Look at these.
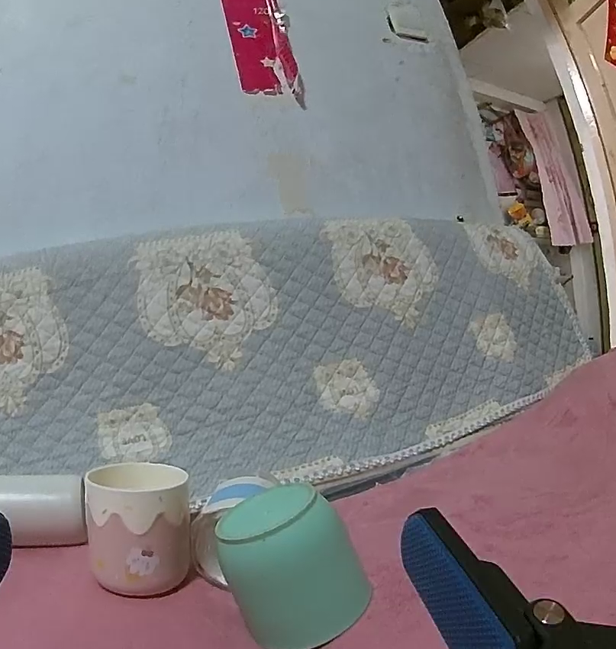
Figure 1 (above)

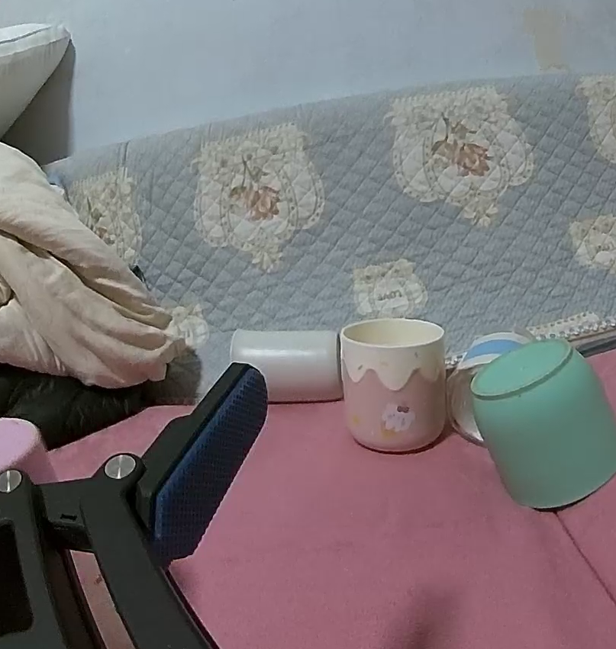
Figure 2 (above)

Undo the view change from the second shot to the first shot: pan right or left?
left

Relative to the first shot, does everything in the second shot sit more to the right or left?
right

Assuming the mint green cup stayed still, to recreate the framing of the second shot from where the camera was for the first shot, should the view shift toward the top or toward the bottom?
toward the bottom

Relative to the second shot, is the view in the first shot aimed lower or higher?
higher

